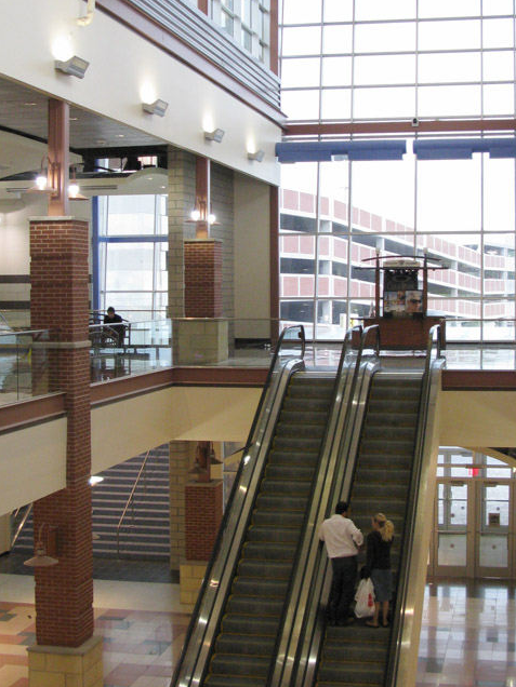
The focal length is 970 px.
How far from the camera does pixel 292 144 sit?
2745 centimetres

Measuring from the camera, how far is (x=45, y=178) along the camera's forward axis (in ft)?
44.6

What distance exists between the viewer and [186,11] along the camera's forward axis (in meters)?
18.7

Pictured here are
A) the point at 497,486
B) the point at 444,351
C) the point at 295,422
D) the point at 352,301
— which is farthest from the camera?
the point at 352,301

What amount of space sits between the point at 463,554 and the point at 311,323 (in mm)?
8016

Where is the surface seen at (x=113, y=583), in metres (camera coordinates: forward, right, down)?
(21.39, -3.14, 5.21)

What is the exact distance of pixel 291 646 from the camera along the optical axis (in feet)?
35.8

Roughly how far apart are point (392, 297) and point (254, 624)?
8.73 m

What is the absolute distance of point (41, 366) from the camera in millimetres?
13225

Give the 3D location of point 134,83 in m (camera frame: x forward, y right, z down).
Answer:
(16.43, -2.09, -4.42)

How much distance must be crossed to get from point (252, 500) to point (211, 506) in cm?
795

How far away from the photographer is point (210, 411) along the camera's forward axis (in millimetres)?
18305

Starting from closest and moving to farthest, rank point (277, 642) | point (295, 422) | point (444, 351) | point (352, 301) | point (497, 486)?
1. point (277, 642)
2. point (295, 422)
3. point (444, 351)
4. point (497, 486)
5. point (352, 301)

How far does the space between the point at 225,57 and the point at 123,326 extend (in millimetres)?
7692

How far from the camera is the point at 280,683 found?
10.6 meters

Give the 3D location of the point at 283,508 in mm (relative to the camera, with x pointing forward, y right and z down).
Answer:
(13091, 352, 2209)

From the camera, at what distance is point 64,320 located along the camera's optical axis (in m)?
13.5

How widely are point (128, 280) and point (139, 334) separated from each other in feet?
42.9

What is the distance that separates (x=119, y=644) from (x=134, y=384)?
487 centimetres

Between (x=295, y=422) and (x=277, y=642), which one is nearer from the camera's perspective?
(x=277, y=642)

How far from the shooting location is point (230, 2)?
24080 millimetres

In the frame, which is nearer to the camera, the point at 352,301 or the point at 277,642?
the point at 277,642
